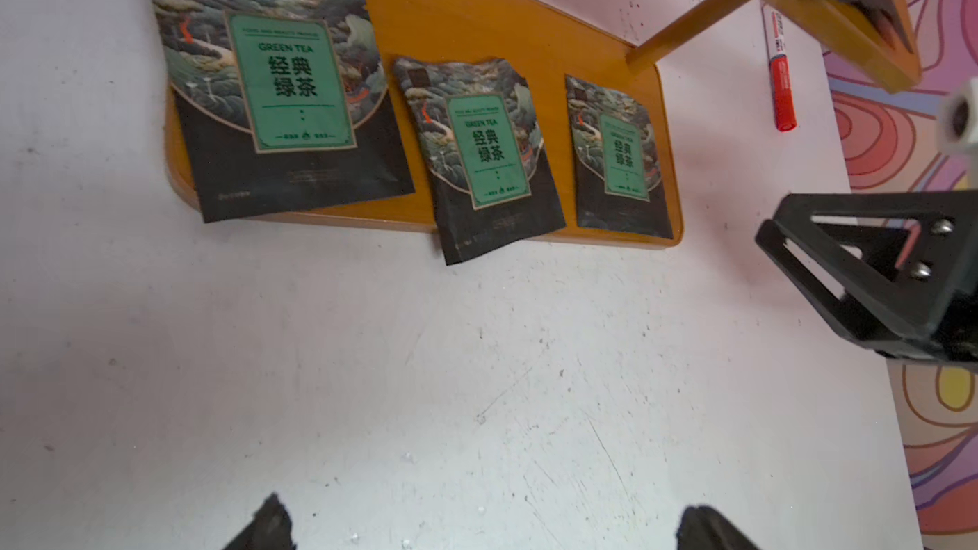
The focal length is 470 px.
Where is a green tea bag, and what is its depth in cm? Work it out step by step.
Position in the image: (619, 181)
Edges: (613, 89), (625, 231)
Span in pixels = sqrt((625 - 613)^2 + (231 - 89)^2) = 143 px
Real span ≈ 8.8 cm
Distance = focal length * real span / span in pixels = 470 * 8.8 / 143 = 28.9 cm
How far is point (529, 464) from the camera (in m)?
0.22
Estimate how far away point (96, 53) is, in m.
0.15
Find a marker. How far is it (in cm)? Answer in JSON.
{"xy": [772, 37], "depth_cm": 49.9}
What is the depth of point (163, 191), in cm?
15.8
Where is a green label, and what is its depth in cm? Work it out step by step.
Position in the image: (286, 54)
Edges: (277, 19), (306, 150)
Span in pixels = sqrt((306 - 277)^2 + (150 - 19)^2) = 134 px
Real span ≈ 4.8 cm
Distance = focal length * real span / span in pixels = 470 * 4.8 / 134 = 16.8 cm
